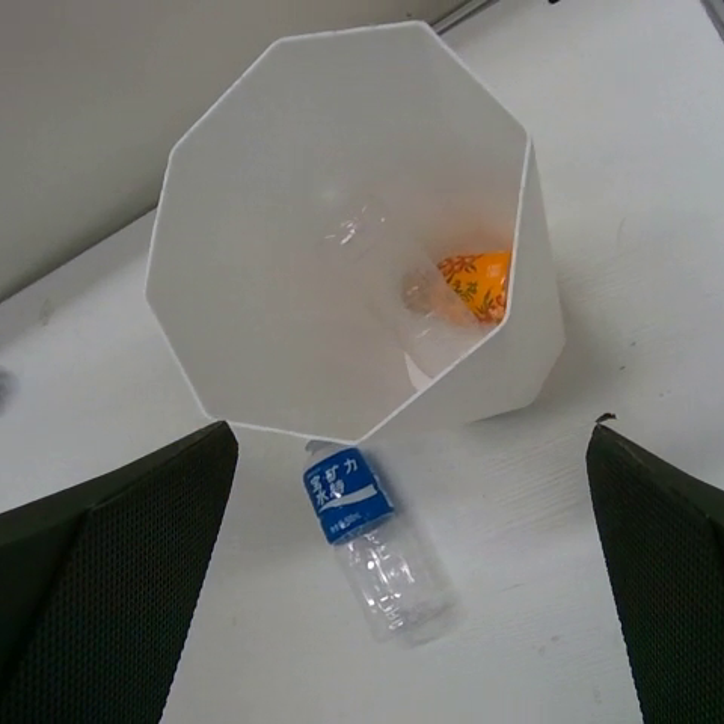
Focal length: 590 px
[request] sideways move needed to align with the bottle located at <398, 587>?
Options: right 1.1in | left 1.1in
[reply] left 1.1in
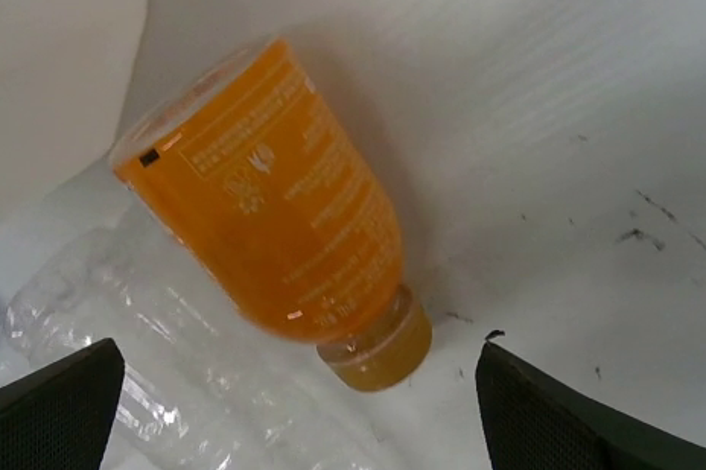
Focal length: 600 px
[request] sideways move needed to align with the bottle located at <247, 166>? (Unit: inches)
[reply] left 0.5in
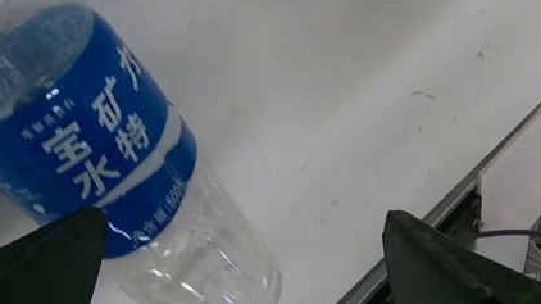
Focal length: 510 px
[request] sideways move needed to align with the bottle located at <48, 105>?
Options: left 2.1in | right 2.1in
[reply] left 2.1in
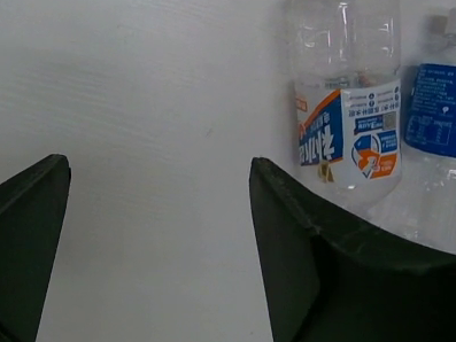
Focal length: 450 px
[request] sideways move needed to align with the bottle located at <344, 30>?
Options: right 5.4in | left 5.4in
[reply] right 5.4in
